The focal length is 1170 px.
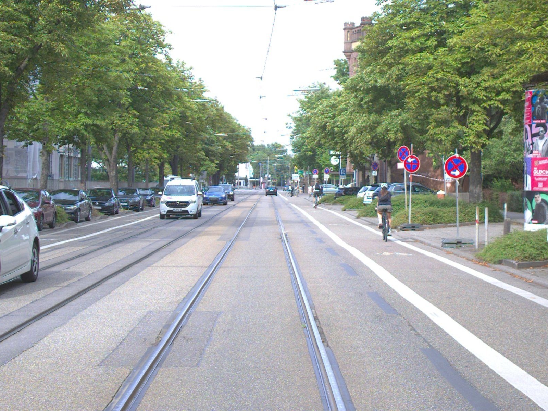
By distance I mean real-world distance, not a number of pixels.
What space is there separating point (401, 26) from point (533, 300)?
29.0 metres

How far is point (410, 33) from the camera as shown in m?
43.6

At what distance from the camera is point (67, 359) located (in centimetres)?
999

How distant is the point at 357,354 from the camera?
34.8 ft

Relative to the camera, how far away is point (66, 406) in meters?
8.03

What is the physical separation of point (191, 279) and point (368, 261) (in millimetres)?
6127

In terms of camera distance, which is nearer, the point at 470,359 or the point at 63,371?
the point at 63,371

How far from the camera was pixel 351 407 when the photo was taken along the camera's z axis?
813 centimetres

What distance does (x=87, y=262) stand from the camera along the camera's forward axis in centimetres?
2262

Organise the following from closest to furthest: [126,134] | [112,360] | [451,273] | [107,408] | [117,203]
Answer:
[107,408], [112,360], [451,273], [117,203], [126,134]

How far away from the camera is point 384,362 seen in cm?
1003

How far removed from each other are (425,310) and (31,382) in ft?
22.4

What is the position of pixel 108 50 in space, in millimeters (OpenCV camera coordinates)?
(-6776, -6284, 47970)

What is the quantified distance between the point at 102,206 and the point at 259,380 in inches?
2060

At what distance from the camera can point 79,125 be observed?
54001 mm

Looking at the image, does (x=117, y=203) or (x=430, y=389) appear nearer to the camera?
(x=430, y=389)

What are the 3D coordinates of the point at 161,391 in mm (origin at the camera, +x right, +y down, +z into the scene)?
(-830, 1360, 8628)

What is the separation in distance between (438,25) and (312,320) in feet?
101

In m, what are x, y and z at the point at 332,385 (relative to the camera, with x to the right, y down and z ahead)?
(0.45, 1.38, 9.07)

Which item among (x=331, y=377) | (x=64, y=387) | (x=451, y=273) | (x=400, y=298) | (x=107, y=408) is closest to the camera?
(x=107, y=408)

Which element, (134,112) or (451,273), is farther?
(134,112)

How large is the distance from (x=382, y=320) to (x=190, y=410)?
5.85m

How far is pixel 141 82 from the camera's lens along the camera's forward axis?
58.8 metres
